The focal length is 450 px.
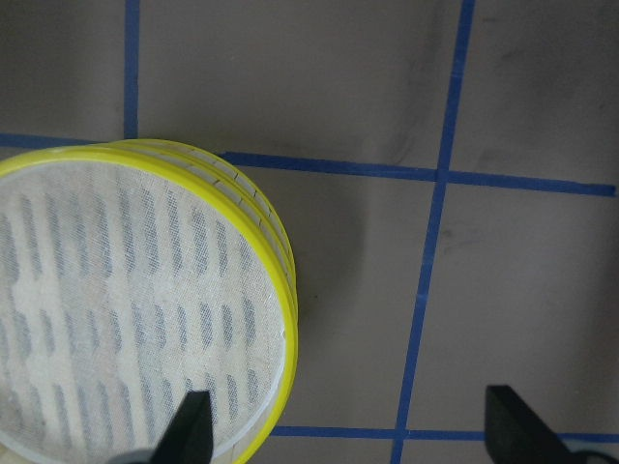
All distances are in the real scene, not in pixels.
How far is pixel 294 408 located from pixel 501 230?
0.775 feet

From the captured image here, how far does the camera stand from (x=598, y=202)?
1.233 ft

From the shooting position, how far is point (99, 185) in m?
0.255

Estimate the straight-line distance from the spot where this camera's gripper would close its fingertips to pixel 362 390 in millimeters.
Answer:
254

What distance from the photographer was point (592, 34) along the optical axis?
13.51 inches

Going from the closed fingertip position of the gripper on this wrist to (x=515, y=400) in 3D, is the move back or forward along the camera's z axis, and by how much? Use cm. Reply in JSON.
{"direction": "back", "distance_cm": 2.8}

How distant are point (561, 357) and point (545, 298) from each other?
6.3 cm

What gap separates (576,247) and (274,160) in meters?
0.269

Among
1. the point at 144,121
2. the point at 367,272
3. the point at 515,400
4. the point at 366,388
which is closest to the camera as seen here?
the point at 515,400

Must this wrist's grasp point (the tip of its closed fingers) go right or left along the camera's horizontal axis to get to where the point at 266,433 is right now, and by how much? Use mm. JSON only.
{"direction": "left", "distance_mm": 39}

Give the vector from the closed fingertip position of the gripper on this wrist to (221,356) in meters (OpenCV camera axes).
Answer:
(-0.070, 0.021, 0.126)

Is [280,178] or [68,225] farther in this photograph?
[280,178]

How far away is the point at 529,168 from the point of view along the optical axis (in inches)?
14.34

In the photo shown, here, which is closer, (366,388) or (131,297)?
(131,297)

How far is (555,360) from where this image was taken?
1.337 feet

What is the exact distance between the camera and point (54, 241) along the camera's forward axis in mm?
262

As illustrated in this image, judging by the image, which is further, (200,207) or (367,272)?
(367,272)

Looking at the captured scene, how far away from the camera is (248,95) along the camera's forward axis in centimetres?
33.3

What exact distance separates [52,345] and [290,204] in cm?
18.8

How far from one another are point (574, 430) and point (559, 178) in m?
0.248

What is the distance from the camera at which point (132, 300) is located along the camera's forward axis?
27.4cm

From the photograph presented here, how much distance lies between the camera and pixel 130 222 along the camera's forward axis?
10.33 inches

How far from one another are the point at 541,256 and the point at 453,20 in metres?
0.207

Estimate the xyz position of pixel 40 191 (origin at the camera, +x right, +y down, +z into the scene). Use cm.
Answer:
(-15.6, -2.1, 25.2)

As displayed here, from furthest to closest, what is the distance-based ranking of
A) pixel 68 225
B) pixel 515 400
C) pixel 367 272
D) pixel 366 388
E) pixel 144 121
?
pixel 366 388, pixel 367 272, pixel 144 121, pixel 68 225, pixel 515 400

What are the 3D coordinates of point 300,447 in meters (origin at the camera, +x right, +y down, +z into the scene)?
(-0.014, 0.198, 0.406)

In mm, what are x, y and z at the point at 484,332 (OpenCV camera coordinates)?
(149, 91, 395)
